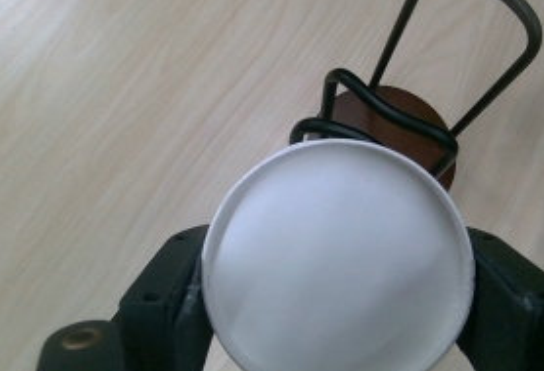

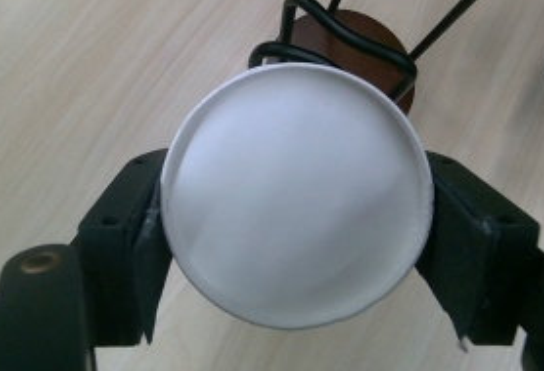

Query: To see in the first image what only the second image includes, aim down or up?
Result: down
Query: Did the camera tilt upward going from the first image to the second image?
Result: no
